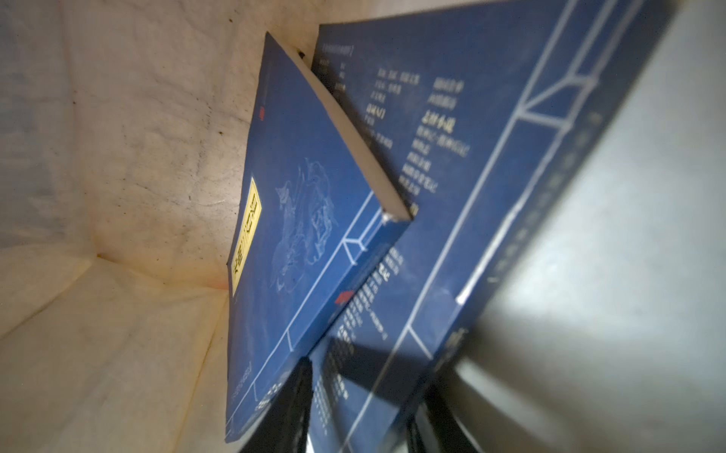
point-to-point distance the surface at x=231, y=99–the surface at x=388, y=334 (centimetres)	16.0
the surface at x=374, y=274 camera distance (centimetres)	7.7
the surface at x=602, y=337 depth value (centimetres)	5.3
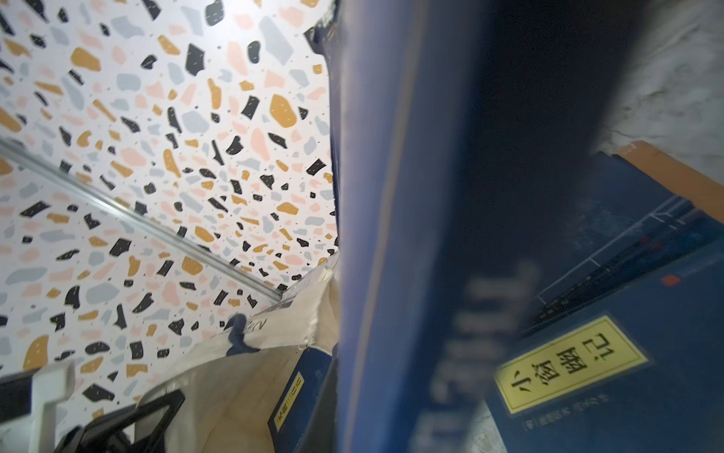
point-to-point distance the surface at x=126, y=370–the surface at x=229, y=230 (centimetres)	40.2
the surface at x=243, y=65 camera distance (centimetres)	50.0
the surface at x=126, y=370 depth value (centimetres)	63.0
